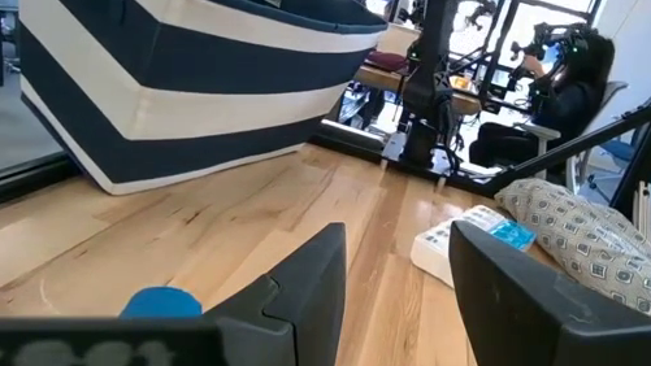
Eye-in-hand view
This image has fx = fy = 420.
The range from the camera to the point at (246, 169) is 625mm.
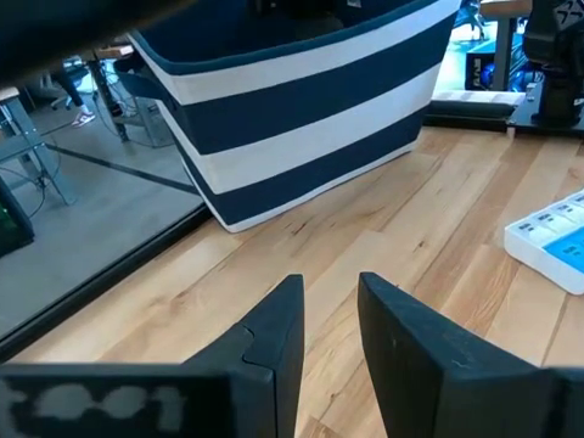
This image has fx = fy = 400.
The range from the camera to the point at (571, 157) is 546mm.
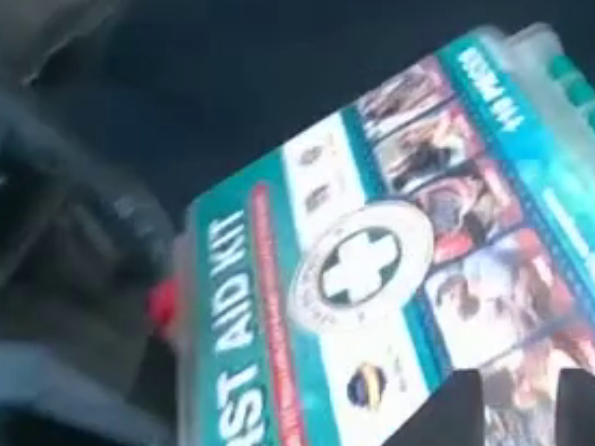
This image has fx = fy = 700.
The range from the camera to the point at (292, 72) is 292mm.
